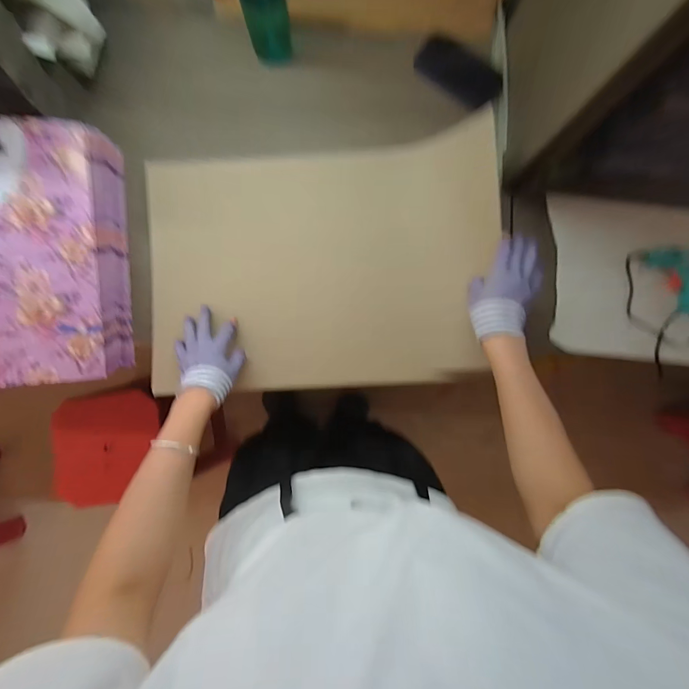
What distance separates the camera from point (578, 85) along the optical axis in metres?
0.444

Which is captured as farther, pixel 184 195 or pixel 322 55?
pixel 322 55

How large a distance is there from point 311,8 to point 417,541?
3.019 feet

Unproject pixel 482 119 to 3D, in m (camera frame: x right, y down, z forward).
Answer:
(0.210, -0.344, 0.526)

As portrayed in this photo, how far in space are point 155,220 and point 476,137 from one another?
0.528m

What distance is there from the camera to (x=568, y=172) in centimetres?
62.3

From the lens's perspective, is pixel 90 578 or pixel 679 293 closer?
pixel 90 578

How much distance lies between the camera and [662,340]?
2.104 feet

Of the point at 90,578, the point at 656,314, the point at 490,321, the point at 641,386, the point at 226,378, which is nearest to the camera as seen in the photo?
the point at 90,578

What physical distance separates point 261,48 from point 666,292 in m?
0.864

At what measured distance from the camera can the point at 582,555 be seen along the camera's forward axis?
0.284 metres

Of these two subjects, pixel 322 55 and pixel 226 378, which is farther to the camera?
pixel 322 55

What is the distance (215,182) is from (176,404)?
393 mm

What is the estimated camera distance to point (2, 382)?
0.509 metres

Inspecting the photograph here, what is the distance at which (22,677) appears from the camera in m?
0.218

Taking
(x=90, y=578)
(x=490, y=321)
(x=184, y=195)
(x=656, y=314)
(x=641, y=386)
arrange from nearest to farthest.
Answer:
(x=90, y=578) → (x=490, y=321) → (x=184, y=195) → (x=656, y=314) → (x=641, y=386)

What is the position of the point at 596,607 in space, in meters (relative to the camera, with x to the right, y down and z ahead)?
(0.167, 0.174, 0.228)

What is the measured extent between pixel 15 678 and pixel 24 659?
1.3cm

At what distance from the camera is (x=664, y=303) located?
0.637 meters

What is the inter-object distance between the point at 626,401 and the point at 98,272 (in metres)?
1.970

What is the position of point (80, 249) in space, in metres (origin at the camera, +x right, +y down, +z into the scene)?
(-0.406, -0.147, 0.531)

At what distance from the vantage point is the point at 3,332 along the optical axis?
50.4cm

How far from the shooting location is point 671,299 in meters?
0.639
